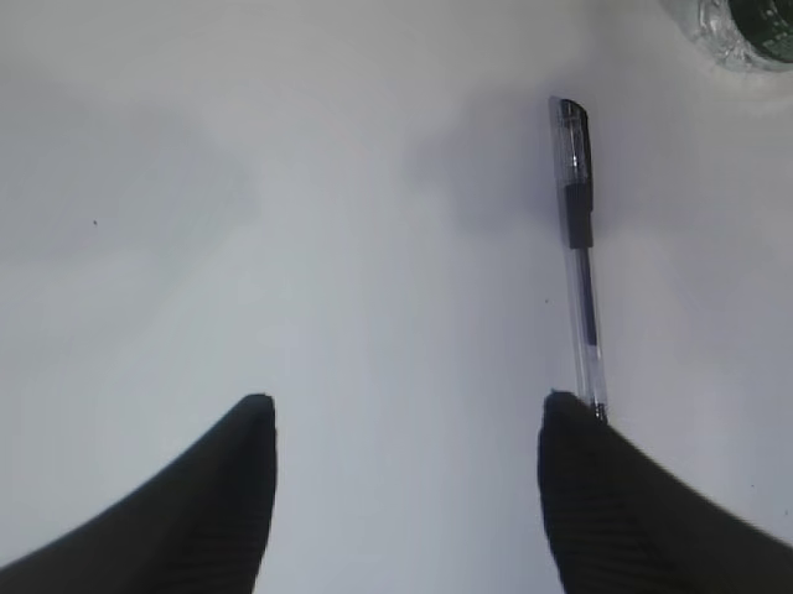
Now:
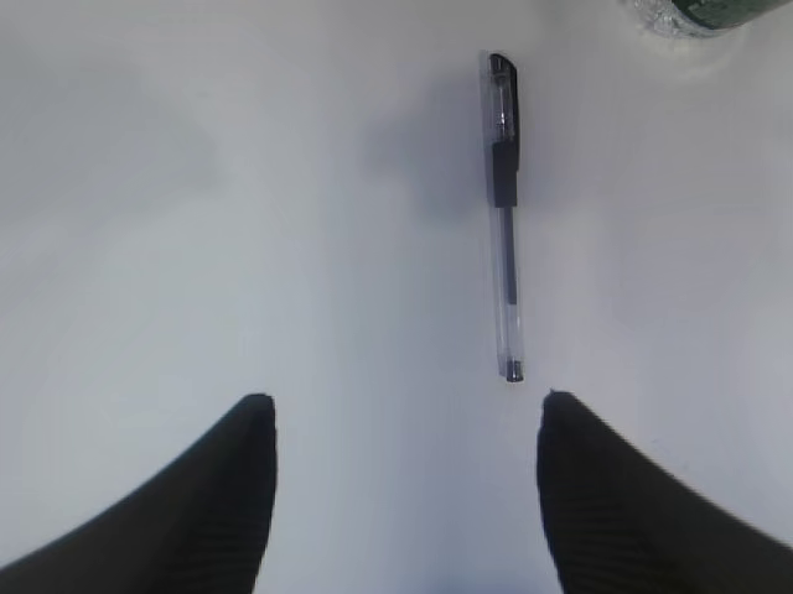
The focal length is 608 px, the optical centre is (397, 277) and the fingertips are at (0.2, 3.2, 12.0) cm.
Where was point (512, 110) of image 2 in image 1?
[584, 152]
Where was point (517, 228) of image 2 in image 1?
[593, 268]
